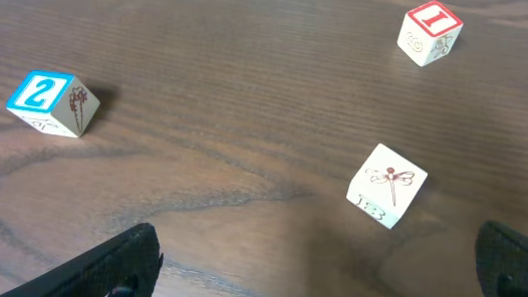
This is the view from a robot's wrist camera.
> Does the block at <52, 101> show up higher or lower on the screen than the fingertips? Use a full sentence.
The block at <52, 101> is higher in the picture.
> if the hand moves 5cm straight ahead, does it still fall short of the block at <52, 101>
Yes.
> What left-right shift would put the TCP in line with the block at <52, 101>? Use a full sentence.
The arm's lateral step to align the jaws with the block at <52, 101> is 15.6cm to the left.
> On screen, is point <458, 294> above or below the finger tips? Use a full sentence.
In the image, point <458, 294> is below the finger tips.
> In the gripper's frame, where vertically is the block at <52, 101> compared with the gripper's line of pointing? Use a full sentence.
Aligning the fingers with the block at <52, 101>, as seen in the wrist camera, takes a vertical move of 0.6cm up.
